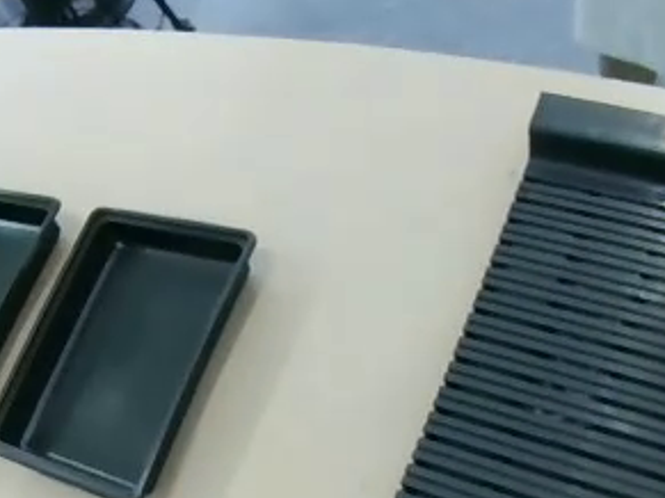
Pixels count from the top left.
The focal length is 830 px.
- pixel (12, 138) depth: 0.70 metres
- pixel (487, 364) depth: 0.45 metres
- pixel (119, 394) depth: 0.53 metres
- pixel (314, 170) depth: 0.58 metres
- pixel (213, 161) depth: 0.62 metres
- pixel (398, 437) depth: 0.46 metres
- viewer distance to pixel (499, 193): 0.53 metres
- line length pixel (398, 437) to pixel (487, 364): 0.07 metres
